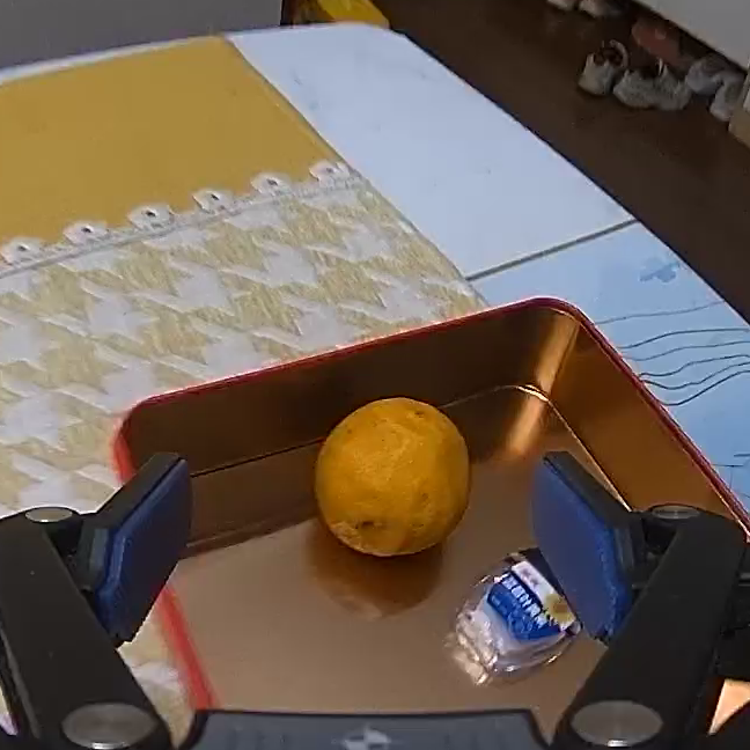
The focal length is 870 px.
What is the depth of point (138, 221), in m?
0.435
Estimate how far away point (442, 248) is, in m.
0.452
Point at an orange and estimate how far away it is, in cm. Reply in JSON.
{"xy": [395, 461], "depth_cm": 27.5}
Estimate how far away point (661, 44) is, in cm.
226.4
